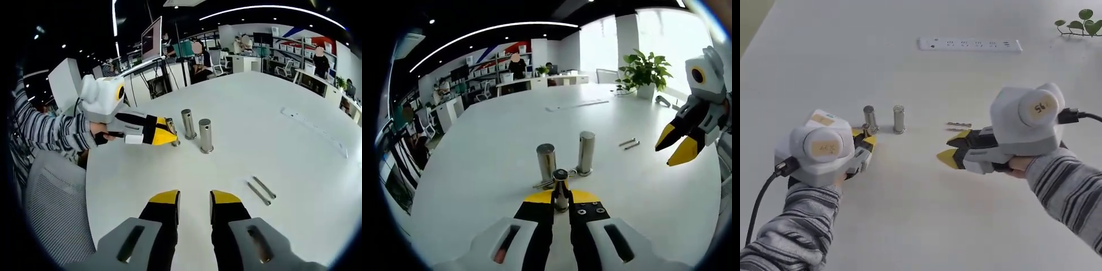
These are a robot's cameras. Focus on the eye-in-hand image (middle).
Operator: Distance of the spot at pixel column 513, row 46 from the lens, in feet?
Robot: 12.5
Operator: So how far away from us is the spot at pixel column 589, row 150 in this picture, in feet?
Robot: 0.5
Operator: Give an estimate of the distance between the spot at pixel column 589, row 150 and the spot at pixel column 535, row 85. Answer in feet.
Robot: 9.2
Operator: Could you figure out which of the spot at pixel column 535, row 85 and the spot at pixel column 484, row 226 is farther away?
Robot: spot at pixel column 535, row 85
